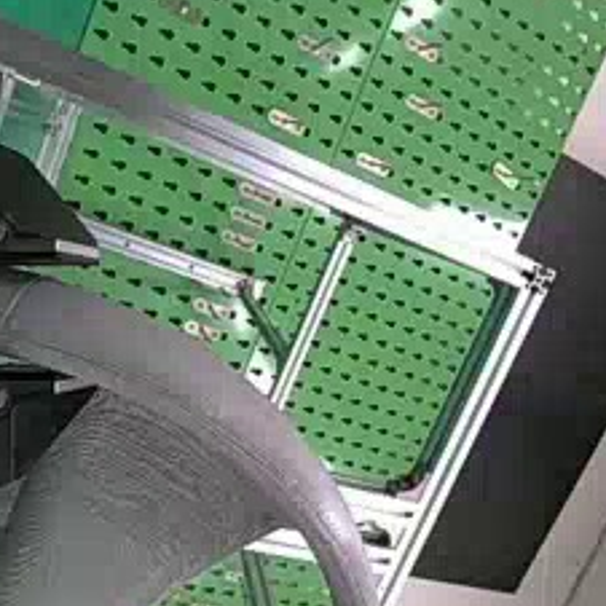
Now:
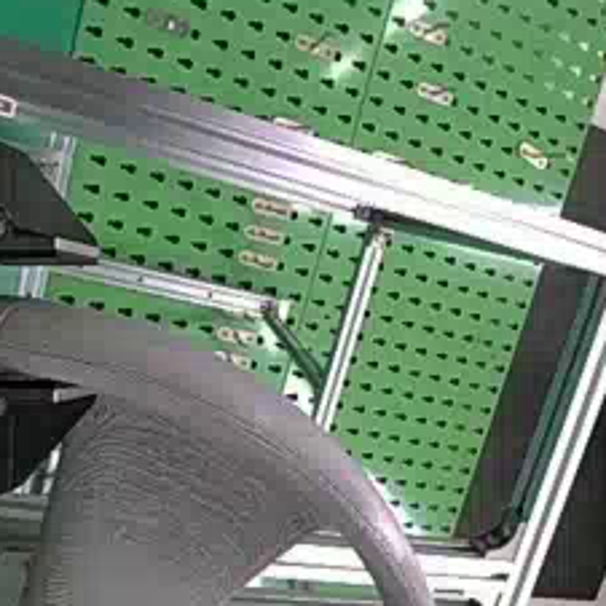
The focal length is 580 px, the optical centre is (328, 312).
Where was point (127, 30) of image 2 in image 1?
[141, 9]
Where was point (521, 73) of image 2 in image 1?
[504, 98]
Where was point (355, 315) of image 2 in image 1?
[320, 301]
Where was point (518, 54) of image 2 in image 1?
[503, 80]
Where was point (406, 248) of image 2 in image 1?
[378, 245]
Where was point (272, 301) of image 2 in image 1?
[248, 280]
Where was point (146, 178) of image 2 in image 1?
[143, 150]
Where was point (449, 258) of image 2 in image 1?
[416, 260]
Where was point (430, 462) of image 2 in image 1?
[377, 448]
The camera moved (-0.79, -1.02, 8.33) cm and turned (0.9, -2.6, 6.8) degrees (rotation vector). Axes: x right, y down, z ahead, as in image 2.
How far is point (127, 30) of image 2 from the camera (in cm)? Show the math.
Match in image 1: (141, 9)
Lens distortion: small
Corrected for the turn = (141, 9) rotated by (-0.9, 2.6, -6.8) degrees = (138, 47)
Parallax in y = 47 - 30 = 17 px
Pixels from centre = 47 - 312 = -265 px
Depth = (focal length * move down - pixels from centre * move ahead) / parallax = (580 * (-1.02) - (-265) * 8.33) / 17 = (-591.6 - (-2207.45)) / 17 = 1615.85 / 17 = 95.0 cm
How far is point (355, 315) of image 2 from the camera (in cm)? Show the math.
Match in image 1: (320, 301)
Lens distortion: small
Corrected for the turn = (320, 301) rotated by (-0.9, 2.6, -6.8) degrees = (346, 310)
Parallax in x = 346 - 355 = -9 px, too small to triangulate
Depth by eye ≈ 69.1 cm
